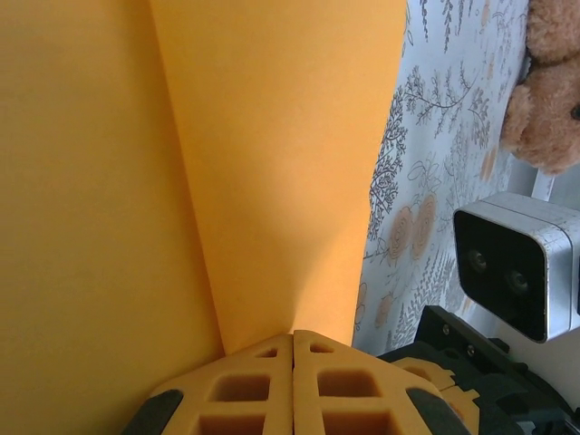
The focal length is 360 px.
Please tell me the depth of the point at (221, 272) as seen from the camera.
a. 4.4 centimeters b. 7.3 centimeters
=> b
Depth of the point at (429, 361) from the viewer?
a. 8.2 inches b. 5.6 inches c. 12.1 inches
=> b
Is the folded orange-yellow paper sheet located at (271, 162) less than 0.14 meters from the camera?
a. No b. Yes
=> b
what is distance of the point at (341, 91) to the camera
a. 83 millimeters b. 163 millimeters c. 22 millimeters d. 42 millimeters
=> a
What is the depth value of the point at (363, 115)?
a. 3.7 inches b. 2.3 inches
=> a
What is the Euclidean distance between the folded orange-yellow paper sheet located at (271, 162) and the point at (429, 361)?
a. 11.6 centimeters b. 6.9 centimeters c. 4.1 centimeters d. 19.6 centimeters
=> a
